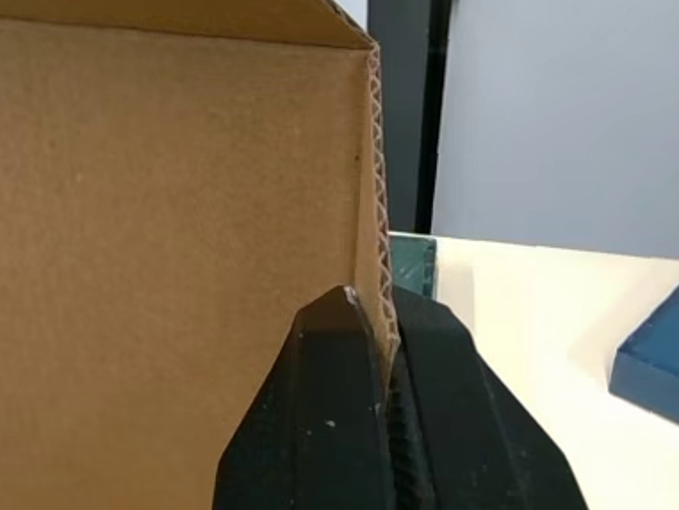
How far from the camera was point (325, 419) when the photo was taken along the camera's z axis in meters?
0.066

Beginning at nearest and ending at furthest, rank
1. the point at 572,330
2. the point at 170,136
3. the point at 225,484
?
the point at 225,484 < the point at 170,136 < the point at 572,330

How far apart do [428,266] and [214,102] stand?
36.4cm

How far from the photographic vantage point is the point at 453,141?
2.660 feet

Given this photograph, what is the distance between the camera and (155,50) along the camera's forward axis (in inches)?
4.64

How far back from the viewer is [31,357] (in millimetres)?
162

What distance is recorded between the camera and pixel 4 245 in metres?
0.149

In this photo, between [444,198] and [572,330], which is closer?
[572,330]

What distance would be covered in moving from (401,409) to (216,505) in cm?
2.0

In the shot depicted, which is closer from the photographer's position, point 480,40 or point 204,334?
point 204,334

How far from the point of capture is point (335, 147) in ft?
0.363

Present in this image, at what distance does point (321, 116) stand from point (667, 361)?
0.337 m

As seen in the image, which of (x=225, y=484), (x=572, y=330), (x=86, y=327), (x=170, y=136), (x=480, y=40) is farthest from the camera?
(x=480, y=40)

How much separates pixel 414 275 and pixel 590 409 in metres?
0.133

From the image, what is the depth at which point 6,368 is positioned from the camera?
0.167 metres

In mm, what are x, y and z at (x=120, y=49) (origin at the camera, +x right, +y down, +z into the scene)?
(-39, -36, 121)

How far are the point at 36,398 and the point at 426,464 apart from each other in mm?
134

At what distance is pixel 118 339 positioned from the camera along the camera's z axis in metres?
0.148

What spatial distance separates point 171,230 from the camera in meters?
0.130

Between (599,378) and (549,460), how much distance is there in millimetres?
383

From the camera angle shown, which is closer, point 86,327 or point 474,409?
point 474,409

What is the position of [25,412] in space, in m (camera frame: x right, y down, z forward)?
(-0.079, 0.040, 0.172)

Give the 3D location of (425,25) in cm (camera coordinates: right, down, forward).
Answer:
(8.6, -23.3, 71.2)
